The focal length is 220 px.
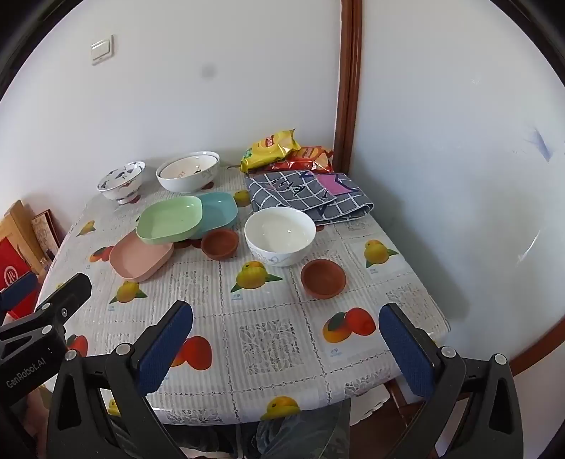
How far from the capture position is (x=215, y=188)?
0.595 meters

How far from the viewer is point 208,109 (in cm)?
60.2

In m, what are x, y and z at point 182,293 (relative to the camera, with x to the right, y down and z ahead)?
(-0.169, 0.106, 0.331)

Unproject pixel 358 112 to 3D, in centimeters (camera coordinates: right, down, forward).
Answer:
(25.9, -40.4, 64.6)

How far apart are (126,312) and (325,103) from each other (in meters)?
0.821

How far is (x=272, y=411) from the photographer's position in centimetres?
20.5

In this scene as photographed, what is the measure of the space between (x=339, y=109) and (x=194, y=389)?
85.3cm

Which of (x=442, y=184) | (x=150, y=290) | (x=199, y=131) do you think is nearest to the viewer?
(x=150, y=290)

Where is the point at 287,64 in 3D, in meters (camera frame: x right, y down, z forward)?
(0.013, -0.536, 0.564)

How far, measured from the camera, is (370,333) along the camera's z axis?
281 millimetres

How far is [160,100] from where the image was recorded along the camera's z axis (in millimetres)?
530

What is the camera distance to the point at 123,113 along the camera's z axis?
19.92 inches

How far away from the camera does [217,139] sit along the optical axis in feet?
2.196

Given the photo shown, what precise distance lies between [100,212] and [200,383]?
61.3 cm

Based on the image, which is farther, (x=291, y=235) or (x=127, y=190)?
(x=127, y=190)

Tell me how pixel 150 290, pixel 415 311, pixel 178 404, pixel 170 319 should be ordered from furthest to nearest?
pixel 150 290, pixel 415 311, pixel 178 404, pixel 170 319

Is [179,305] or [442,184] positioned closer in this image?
[179,305]

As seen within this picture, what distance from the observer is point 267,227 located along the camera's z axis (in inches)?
16.27

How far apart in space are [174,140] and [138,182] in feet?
0.621

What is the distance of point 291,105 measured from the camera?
25.96 inches

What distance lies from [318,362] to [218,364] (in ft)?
0.449

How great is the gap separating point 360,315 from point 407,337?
26.1 cm

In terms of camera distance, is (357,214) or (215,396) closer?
(215,396)
